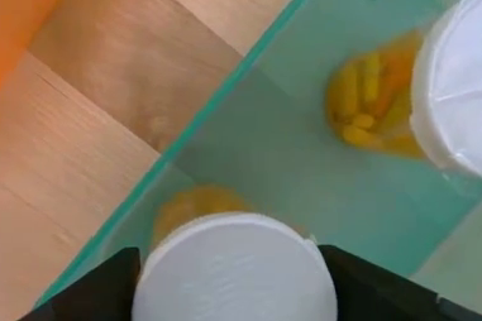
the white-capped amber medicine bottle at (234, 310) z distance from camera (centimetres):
8.0
